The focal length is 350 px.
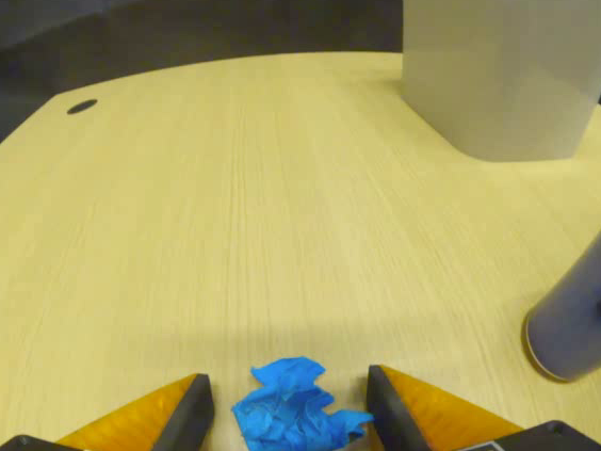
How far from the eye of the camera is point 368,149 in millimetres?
306

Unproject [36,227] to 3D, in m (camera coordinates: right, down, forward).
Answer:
(-0.230, 0.001, 0.234)

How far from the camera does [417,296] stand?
0.596 feet

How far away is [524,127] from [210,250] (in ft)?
0.989

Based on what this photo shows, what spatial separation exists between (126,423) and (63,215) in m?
0.232

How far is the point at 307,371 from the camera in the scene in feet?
0.448

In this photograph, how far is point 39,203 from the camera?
10.28 inches

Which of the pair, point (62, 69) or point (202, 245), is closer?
point (202, 245)

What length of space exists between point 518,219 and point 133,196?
313mm

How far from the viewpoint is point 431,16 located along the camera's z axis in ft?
0.867

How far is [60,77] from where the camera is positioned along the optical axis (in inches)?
21.76

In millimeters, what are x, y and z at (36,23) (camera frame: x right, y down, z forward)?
(-542, -493, 427)

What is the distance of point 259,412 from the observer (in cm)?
11.8

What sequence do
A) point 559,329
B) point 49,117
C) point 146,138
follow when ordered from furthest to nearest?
point 49,117 > point 146,138 > point 559,329

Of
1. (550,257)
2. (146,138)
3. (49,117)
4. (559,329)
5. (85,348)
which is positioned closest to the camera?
(559,329)

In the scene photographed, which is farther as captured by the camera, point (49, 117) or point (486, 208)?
point (49, 117)

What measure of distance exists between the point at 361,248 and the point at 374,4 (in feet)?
2.011

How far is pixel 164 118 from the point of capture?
1.268 feet

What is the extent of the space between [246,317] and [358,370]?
6.7cm

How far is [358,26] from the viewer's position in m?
0.573

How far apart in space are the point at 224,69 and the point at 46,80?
0.436m

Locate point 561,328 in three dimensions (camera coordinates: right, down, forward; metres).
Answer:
(0.128, 0.055, 0.123)

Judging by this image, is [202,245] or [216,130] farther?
[216,130]
